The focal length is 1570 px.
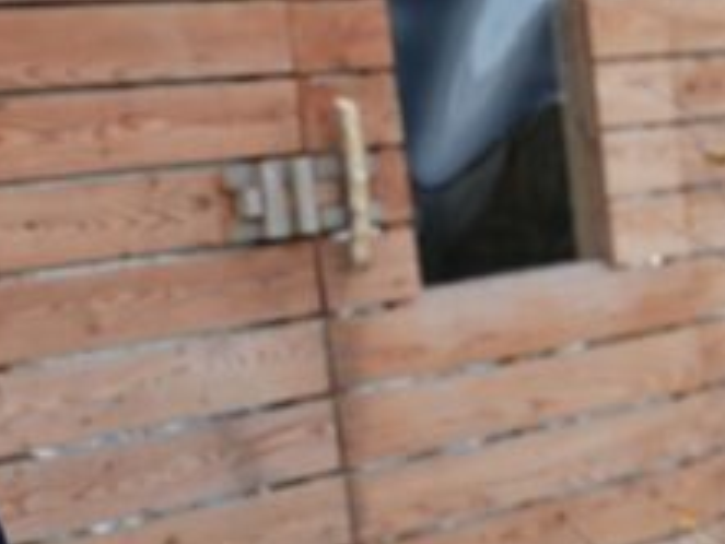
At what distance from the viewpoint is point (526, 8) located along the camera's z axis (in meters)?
4.33

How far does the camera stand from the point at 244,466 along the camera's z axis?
3.60m

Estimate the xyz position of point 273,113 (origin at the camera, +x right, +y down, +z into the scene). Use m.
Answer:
(-0.21, -0.37, 3.66)

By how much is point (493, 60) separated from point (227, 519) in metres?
1.48

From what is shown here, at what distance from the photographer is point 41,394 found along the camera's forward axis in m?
3.29

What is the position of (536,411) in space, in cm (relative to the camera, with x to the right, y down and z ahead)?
(45, 36, 417)

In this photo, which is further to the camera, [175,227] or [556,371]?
[556,371]

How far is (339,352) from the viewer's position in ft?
12.4

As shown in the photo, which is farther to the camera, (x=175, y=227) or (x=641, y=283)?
(x=641, y=283)

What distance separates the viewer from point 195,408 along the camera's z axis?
3527mm

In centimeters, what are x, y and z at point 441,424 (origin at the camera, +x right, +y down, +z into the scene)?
(19, 38, 397)

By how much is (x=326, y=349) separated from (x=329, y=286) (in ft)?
0.49

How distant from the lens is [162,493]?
11.4ft

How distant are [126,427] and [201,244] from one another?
448 mm

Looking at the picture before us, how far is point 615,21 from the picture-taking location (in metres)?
4.38

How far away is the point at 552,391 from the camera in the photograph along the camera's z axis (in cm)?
421

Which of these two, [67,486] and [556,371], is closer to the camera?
[67,486]

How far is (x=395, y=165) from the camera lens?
3.91 m

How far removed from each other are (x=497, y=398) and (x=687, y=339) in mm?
706

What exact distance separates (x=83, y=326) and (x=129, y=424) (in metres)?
0.25

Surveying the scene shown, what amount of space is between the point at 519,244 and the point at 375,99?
664 mm
